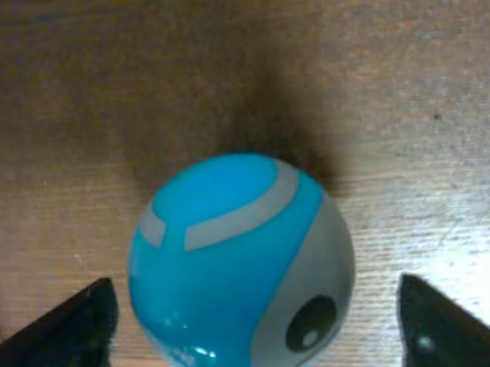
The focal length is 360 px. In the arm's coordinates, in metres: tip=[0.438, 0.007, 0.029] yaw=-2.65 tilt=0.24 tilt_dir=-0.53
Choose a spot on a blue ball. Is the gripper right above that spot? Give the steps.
Blue ball: pixel (242, 267)
Spot straight below the gripper: (246, 298)
Gap right in the image ≈ 0.001 m
Gap up in the image ≈ 0.020 m
Image right, in the arm's axes = (cos(yaw), sin(yaw)) = (cos(-2.65), sin(-2.65)) = (-0.882, -0.472)
Image up, in the arm's axes = (-sin(yaw), cos(yaw)) = (0.472, -0.882)
Move = gap right * image right + gap up * image up = 0.001 * (-0.882, -0.472) + 0.020 * (0.472, -0.882) = (0.009, -0.018) m
Target = tip + move = (0.438, 0.007) + (0.009, -0.018) = (0.447, -0.011) m
Length of the move = sqrt(0.009^2 + (-0.018)^2) = 0.02012 m
Lined up (within 0.02 m)? 0.02012 >= 0.02, so no
